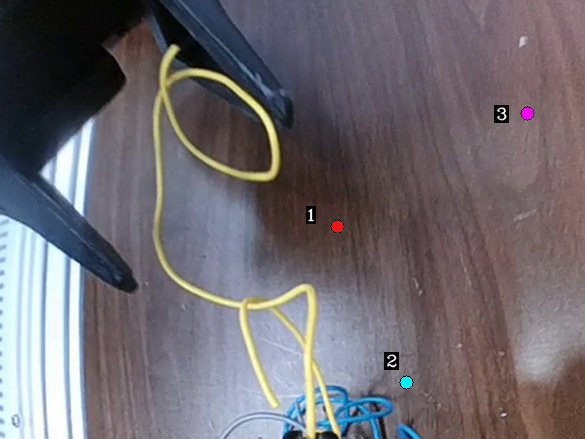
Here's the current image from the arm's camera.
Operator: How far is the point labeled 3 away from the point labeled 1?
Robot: About 4.1 in, straight-line.
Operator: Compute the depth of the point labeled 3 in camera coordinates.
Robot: Roughly 7.4 in.
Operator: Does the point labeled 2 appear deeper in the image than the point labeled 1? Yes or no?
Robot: no
